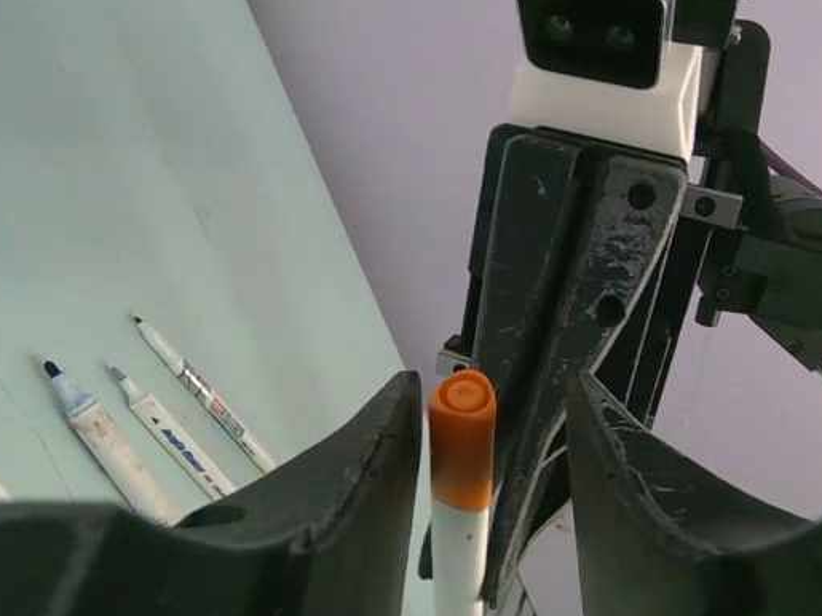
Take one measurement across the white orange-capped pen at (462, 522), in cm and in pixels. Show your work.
Actual size ~ 1.1 cm
Edge pixels: (433, 522), (489, 522)
Size in pixels = 489 - 433 = 56 px
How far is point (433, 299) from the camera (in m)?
0.759
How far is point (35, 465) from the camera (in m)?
0.292
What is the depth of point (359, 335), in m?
0.653
